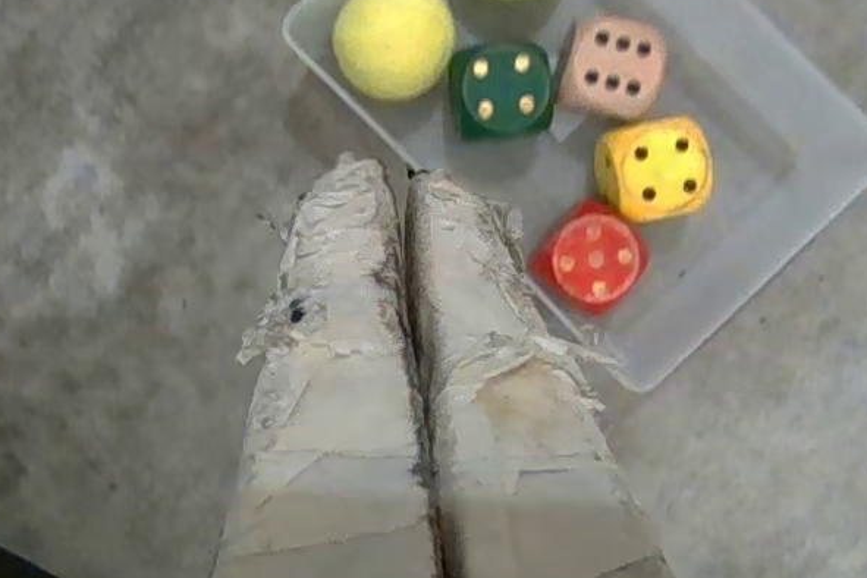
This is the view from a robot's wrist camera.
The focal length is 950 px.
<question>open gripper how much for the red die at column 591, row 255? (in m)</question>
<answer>0.050 m.</answer>
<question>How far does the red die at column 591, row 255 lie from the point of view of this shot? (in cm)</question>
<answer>49.2 cm.</answer>
